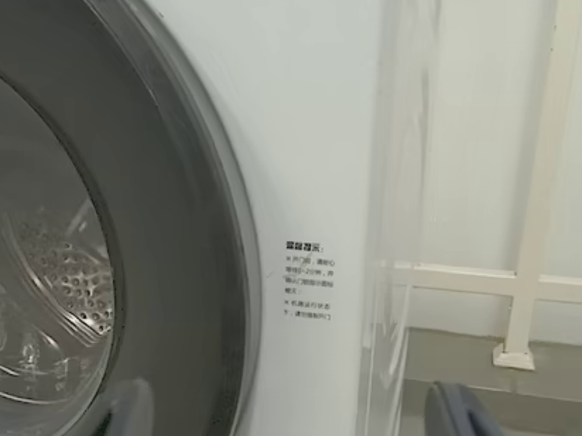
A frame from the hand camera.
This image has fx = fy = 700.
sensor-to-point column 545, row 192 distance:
1.31 m
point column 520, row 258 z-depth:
1.36 m
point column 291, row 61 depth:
0.40 m
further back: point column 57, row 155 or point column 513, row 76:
Point column 513, row 76
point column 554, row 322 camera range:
1.49 m
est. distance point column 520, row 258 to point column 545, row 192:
0.14 m
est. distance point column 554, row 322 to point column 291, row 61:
1.26 m
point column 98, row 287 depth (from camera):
0.47 m
